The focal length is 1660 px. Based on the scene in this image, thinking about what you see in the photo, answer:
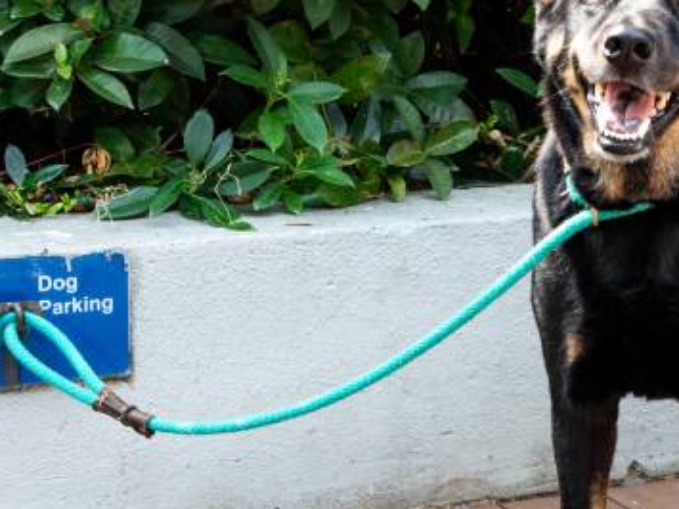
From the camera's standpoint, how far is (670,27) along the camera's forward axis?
2.82m

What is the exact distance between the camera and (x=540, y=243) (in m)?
3.10

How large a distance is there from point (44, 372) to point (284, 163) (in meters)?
0.86

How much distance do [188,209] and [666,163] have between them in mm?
1346

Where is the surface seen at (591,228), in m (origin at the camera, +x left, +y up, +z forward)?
(-0.46, 0.05, 3.03)

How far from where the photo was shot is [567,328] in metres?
3.07

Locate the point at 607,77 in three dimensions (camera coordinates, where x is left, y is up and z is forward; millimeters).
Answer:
(-450, 297, 2782)

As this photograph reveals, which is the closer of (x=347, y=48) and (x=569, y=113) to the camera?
(x=569, y=113)

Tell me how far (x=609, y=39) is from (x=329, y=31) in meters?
1.54

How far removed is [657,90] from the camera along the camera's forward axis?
281 centimetres

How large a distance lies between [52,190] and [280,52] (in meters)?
0.64

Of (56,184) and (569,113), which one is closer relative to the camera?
(569,113)

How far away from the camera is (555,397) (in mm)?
3146

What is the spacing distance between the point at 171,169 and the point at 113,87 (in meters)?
0.26

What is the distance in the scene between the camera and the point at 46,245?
3.66 meters

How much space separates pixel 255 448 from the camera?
389cm

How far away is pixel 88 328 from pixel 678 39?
152 centimetres

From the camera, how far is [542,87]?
10.0 feet

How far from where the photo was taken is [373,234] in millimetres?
3904

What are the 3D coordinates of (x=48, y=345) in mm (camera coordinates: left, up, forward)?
(633, -198, 3644)
